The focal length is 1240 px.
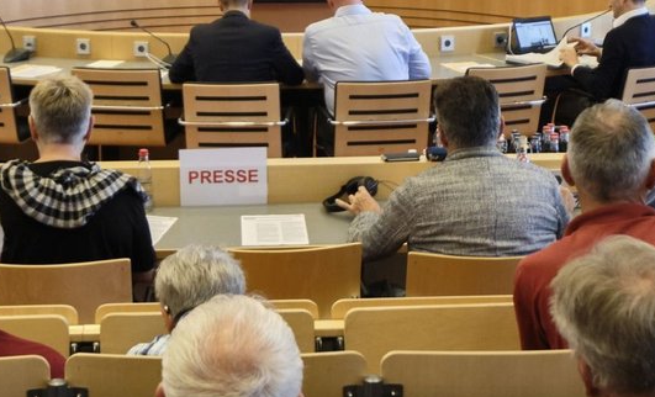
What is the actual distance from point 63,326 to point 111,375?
0.43 metres

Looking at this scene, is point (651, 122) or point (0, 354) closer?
point (0, 354)

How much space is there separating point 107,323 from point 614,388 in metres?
1.28

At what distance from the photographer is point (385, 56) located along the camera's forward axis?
6.29 m

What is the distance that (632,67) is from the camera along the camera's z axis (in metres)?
6.34

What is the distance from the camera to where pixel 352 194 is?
13.6 feet

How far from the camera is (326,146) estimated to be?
657 centimetres

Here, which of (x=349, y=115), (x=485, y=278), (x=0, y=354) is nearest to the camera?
(x=0, y=354)

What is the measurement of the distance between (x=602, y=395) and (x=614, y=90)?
480 cm

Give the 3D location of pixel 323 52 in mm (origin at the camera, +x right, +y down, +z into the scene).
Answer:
(-19, -752, 6344)

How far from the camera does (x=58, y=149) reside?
3.54 m

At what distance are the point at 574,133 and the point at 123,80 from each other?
3.82 metres

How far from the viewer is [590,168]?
276 cm

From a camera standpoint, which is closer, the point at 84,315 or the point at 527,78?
the point at 84,315

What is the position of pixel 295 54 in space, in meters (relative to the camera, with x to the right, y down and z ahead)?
(-0.19, -0.85, 7.25)

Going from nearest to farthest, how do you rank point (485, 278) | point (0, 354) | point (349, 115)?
1. point (0, 354)
2. point (485, 278)
3. point (349, 115)

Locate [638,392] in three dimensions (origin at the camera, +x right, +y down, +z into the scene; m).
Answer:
(0.44, 0.27, 1.78)

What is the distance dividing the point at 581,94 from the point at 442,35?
95cm

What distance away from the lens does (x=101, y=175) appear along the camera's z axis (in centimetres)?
340

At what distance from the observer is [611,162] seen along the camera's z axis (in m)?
2.74

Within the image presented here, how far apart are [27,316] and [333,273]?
3.03 feet

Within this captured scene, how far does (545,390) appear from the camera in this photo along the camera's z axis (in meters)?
2.32

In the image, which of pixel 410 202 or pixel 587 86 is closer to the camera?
pixel 410 202
